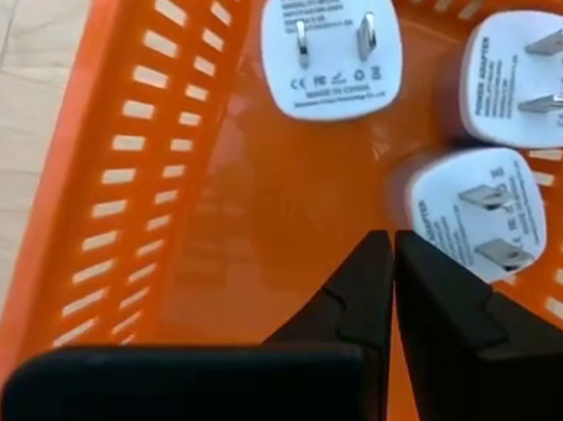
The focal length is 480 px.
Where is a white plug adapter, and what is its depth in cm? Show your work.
Pixel: (331, 28)
Endpoints: (262, 52), (400, 45)
Apparent span = √((400 - 262)² + (52 - 45)²) = 138 px
Real span ≈ 3.0 cm
Distance = focal length · real span / apparent span = 480 · 3.0 / 138 = 10.4 cm
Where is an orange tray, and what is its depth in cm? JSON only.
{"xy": [211, 202], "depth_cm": 13.7}
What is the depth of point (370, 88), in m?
0.102
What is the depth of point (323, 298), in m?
0.071
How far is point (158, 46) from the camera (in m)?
0.098
